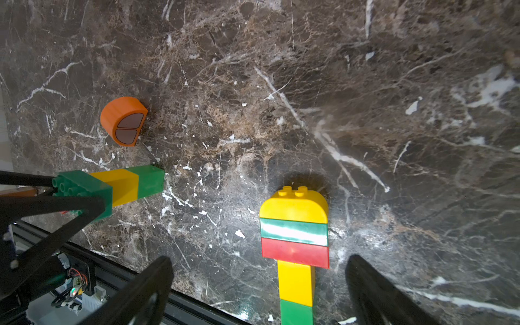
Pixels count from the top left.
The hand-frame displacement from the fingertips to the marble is 90mm to the right, 60mm up and 108mm forward.
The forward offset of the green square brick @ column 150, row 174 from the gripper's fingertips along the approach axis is 154mm.
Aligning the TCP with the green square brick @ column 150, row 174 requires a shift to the left.
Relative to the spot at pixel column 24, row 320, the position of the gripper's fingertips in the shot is higher.
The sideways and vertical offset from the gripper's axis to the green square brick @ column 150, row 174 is 152mm to the left and 39mm down.
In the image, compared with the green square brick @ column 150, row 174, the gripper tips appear lower.
